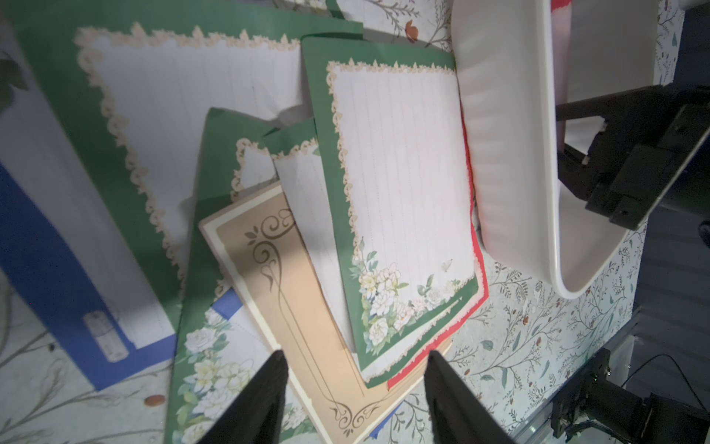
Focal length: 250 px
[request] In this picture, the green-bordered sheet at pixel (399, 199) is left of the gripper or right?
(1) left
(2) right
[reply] (2)
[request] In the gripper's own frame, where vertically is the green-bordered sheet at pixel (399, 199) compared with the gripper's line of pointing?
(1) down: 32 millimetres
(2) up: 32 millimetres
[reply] (2)
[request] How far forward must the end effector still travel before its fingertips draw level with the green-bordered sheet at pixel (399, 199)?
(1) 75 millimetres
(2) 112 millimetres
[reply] (1)
